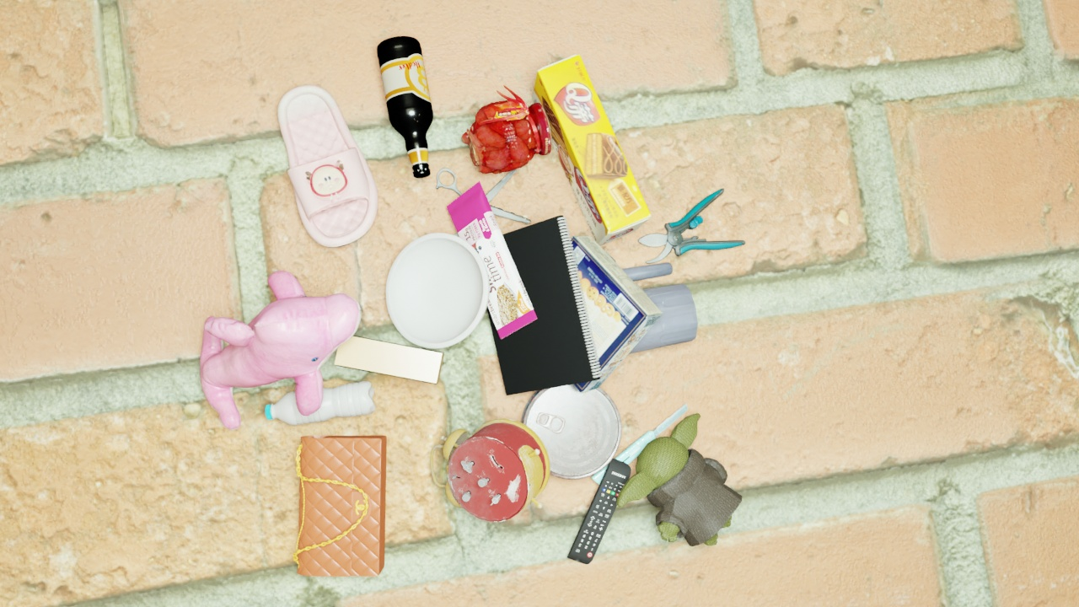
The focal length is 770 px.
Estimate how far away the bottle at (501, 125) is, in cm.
102.1
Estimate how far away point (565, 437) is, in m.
1.005
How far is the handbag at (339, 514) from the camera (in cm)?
98.9
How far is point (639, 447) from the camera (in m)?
1.043
